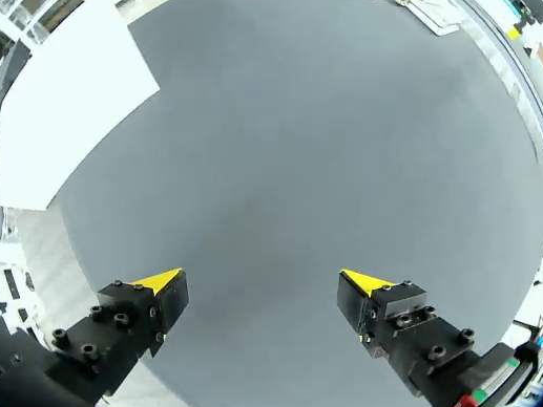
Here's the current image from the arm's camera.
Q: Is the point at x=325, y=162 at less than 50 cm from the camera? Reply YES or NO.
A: YES
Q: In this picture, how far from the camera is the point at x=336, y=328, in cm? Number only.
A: 28.2
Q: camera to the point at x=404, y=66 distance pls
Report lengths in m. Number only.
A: 0.319
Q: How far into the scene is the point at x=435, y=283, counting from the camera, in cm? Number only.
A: 28.5
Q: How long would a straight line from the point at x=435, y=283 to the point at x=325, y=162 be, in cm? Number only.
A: 28.4
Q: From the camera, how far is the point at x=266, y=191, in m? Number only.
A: 0.299
